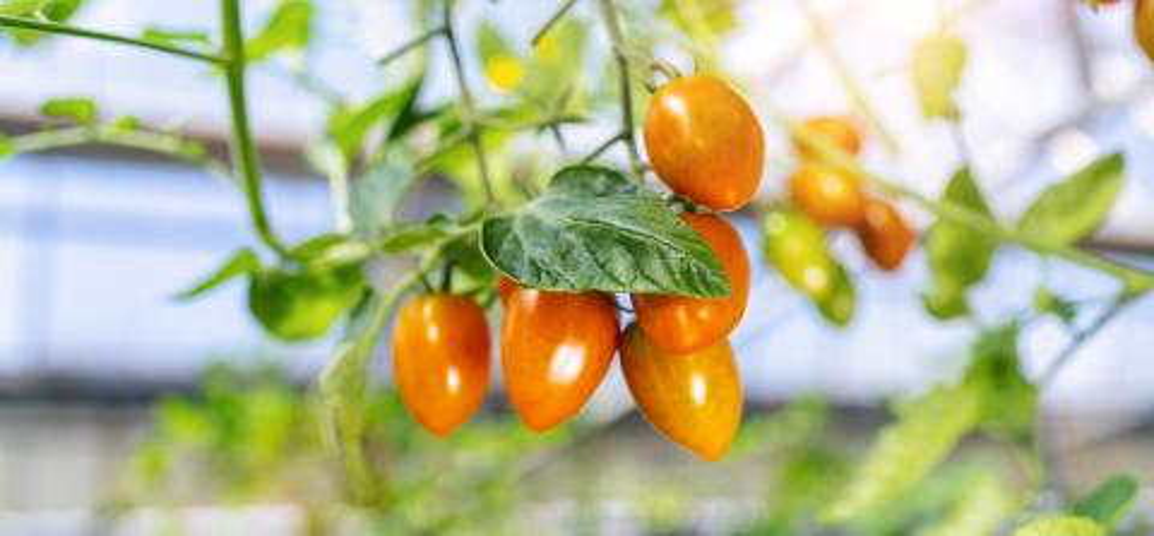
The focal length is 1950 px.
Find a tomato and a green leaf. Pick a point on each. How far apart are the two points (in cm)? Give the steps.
Tomato: pixel (556, 352), depth ≈ 47.1 cm
Green leaf: pixel (602, 241), depth ≈ 44.9 cm
Gap in the image plane ≈ 2.8 cm
Depth gap = 47.1 − 44.9 = 2.2 cm
Total distance = √(gap in the image plane² + depth gap²) = √(2.8² + 2.2²) = 3.6 cm
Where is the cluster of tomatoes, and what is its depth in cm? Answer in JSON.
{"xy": [590, 325], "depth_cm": 47.5}
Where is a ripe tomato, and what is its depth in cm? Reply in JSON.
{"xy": [441, 359], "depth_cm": 52.5}
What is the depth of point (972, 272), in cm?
70.9
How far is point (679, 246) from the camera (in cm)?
44.1
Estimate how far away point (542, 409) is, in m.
0.48
